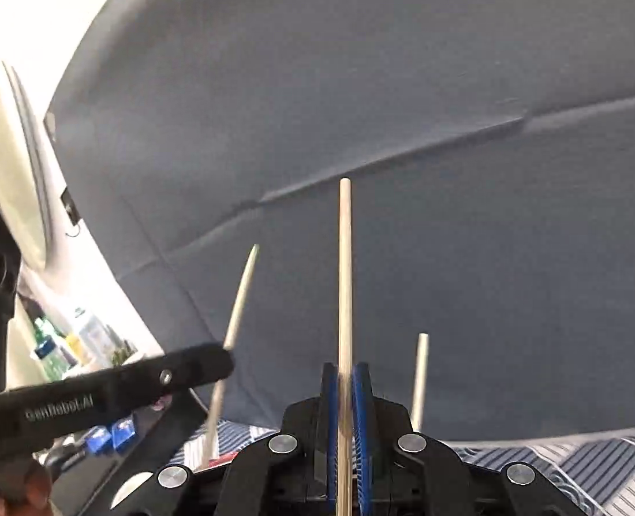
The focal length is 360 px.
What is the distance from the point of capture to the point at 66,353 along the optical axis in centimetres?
75.7

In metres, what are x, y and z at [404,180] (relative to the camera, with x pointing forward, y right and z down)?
(0.229, 0.057, -0.053)

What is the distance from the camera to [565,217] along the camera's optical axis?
18.5cm

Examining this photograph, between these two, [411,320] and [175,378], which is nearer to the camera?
[175,378]

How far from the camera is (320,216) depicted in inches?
10.80

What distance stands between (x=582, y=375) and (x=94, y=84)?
1.954ft

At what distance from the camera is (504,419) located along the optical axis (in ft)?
0.948

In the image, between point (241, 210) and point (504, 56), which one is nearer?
point (504, 56)

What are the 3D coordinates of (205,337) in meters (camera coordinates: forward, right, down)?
(0.461, -0.155, 0.106)

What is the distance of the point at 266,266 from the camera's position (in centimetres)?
33.0

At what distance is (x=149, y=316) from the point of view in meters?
0.519

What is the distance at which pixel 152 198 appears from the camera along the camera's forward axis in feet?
1.198

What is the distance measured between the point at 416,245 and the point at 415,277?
0.028 meters

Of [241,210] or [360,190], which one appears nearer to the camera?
[360,190]

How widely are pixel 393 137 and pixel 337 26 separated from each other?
86 millimetres

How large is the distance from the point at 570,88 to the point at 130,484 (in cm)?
65.1

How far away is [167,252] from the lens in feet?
1.315

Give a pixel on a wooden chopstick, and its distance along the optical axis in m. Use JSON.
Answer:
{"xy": [343, 279], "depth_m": 0.148}
